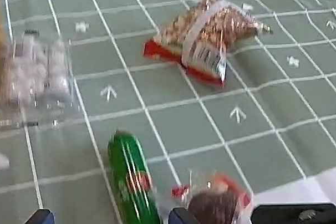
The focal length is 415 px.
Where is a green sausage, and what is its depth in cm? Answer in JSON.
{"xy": [134, 188], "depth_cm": 24.8}
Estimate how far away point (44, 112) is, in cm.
32.0
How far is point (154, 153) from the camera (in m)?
0.296
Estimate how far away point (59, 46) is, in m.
0.355
